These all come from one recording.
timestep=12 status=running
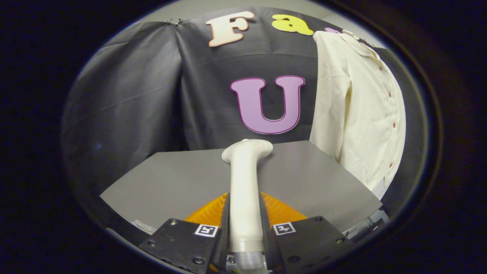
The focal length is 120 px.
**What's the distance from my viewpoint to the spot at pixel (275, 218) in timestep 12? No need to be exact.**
approximately 83 mm

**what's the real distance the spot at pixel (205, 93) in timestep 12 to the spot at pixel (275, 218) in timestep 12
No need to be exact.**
approximately 583 mm

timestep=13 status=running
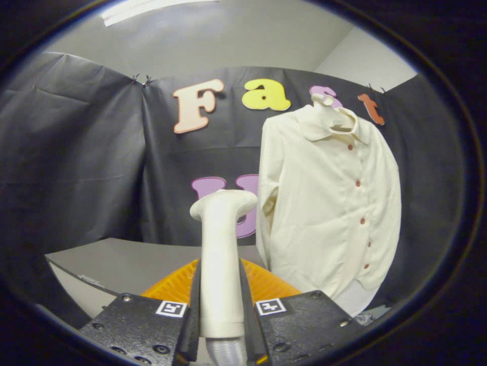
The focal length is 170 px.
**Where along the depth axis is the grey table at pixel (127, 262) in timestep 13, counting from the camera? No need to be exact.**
approximately 285 mm

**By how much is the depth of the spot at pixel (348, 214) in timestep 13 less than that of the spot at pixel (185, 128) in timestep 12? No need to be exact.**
190 mm

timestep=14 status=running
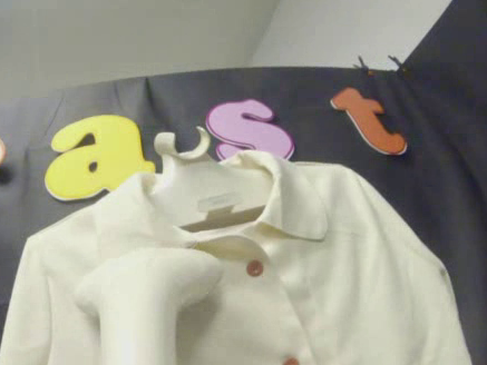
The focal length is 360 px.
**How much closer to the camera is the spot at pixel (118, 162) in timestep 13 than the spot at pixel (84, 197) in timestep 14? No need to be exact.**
172 mm

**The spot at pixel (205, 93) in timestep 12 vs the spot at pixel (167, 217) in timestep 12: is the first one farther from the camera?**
yes

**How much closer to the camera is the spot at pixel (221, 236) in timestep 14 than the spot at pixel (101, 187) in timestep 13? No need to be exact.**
131 mm

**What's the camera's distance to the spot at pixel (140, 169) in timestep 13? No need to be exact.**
approximately 606 mm

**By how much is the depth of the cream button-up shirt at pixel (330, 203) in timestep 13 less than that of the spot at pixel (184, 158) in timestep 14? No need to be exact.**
90 mm

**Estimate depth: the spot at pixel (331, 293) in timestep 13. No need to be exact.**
approximately 271 mm

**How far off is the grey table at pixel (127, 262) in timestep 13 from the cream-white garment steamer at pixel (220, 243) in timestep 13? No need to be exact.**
approximately 341 mm

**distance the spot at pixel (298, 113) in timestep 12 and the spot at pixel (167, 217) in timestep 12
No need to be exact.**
approximately 587 mm

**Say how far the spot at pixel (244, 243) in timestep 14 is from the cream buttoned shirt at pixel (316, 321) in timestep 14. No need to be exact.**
approximately 102 mm

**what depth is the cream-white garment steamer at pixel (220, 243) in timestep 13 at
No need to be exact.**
approximately 129 mm

